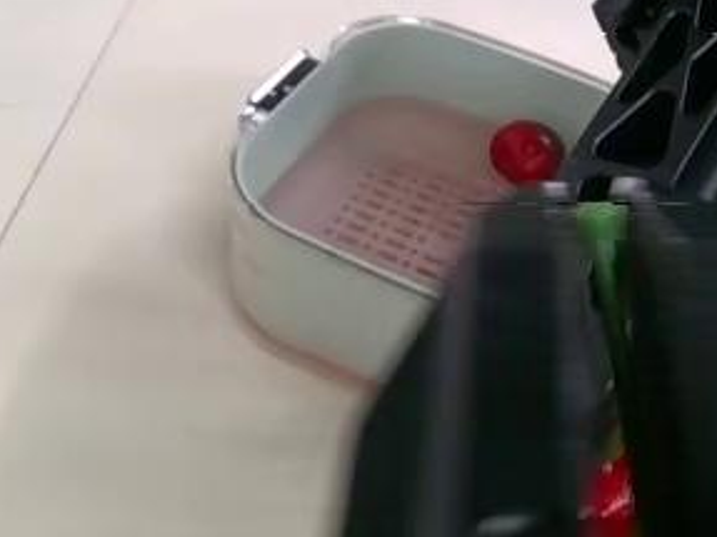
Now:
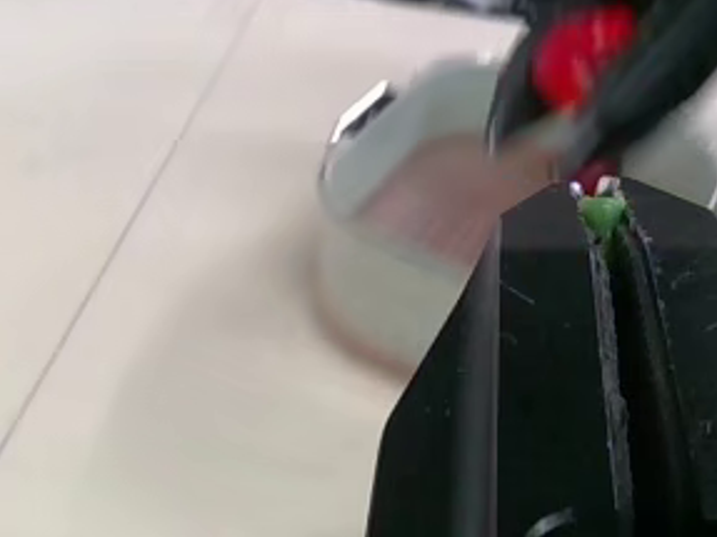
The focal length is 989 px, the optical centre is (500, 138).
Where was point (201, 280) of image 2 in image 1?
[105, 262]
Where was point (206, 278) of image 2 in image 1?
[110, 259]
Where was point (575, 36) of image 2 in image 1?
moved
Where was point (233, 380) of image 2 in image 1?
[141, 376]
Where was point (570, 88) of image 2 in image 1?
moved
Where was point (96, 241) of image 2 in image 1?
out of view
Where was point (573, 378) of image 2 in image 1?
on the gripper
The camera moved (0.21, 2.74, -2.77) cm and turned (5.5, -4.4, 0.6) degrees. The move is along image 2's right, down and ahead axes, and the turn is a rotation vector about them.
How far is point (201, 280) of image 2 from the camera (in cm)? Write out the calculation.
Same point in image 1: (105, 262)
Lens distortion: small
With the camera's turn undone = (105, 262) rotated by (-5.5, 4.4, -0.6) degrees = (187, 359)
Parallax in y = 359 - 280 = 79 px
Pixels from centre = 359 - 138 = 221 px
Depth = (focal length · move down - pixels from centre · move ahead) / parallax = (989 · 2.74 - 221 · (-2.77)) / 79 = (2709.86 - (-612.17)) / 79 = 3322.03 / 79 = 42.1 cm
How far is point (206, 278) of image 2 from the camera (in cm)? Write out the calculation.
Same point in image 1: (110, 259)
Lens distortion: small
With the camera's turn undone = (110, 259) rotated by (-5.5, 4.4, -0.6) degrees = (192, 356)
Parallax in y = 356 - 278 = 78 px
Pixels from centre = 356 - 138 = 218 px
Depth = (focal length · move down - pixels from centre · move ahead) / parallax = (989 · 2.74 - 218 · (-2.77)) / 78 = (2709.86 - (-603.86)) / 78 = 3313.72 / 78 = 42.5 cm
